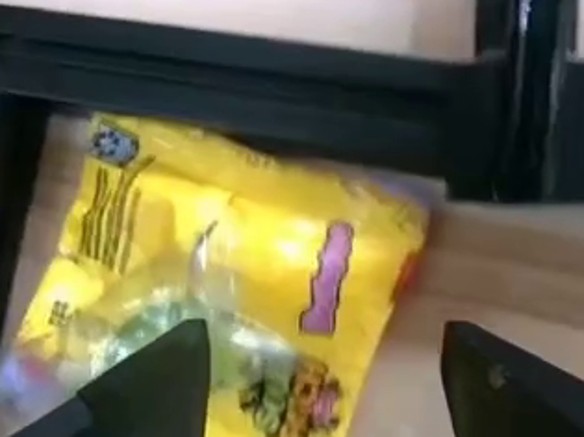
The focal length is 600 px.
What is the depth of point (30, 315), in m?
0.141
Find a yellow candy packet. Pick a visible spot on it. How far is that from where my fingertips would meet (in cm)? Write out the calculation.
Where the fingertips would meet: at (333, 352), depth ≈ 11.0 cm
Yellow candy packet: at (236, 297), depth ≈ 12.9 cm
Forward = object depth − fingertip depth = 12.9 − 11.0 = 1.9 cm
Right of the fingertips ≈ -1.9 cm
Down from the fingertips ≈ -0.8 cm
Distance = √(forward² + right² + down²) = √(1.9² + (-1.9)² + (-0.8)²) = 2.8 cm
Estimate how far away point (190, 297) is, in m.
0.131
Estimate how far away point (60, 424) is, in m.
0.067
